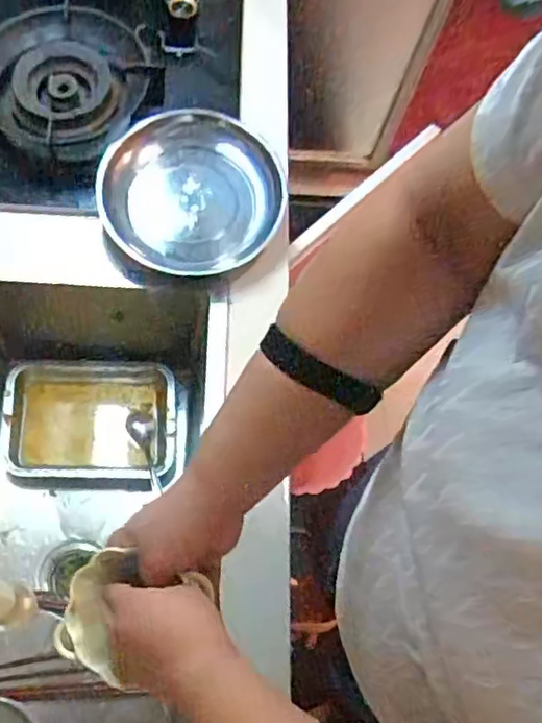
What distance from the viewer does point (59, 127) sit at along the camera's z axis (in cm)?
91.0

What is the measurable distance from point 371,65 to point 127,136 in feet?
3.179

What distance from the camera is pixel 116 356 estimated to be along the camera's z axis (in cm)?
97.3

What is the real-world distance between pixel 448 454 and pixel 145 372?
690mm

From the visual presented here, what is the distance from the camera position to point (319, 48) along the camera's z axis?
1610mm

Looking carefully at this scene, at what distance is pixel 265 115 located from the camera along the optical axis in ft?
5.373

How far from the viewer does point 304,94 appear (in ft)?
5.546

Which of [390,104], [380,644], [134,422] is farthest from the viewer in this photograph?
[390,104]

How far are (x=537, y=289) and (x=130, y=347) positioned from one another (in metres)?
0.700

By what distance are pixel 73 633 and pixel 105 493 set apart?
0.414 m

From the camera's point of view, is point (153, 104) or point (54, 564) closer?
point (54, 564)

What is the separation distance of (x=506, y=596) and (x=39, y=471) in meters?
0.726

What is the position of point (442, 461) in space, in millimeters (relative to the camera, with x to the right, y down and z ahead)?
(92, 58, 378)

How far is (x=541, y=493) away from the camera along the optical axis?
31.3 cm

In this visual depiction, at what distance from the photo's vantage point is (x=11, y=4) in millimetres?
1132

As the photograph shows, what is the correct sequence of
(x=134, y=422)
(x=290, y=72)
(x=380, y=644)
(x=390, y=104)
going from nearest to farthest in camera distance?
1. (x=380, y=644)
2. (x=134, y=422)
3. (x=290, y=72)
4. (x=390, y=104)

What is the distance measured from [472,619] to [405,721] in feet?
0.472

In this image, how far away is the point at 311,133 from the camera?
1.782 meters

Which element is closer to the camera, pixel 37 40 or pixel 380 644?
pixel 380 644

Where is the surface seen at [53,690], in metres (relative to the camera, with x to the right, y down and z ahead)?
(-0.286, 0.437, 0.778)

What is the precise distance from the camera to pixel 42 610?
81.4 centimetres

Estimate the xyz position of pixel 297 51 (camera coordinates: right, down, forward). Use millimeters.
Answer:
(40, -660, 1591)

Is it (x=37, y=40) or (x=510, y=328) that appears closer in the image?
(x=510, y=328)
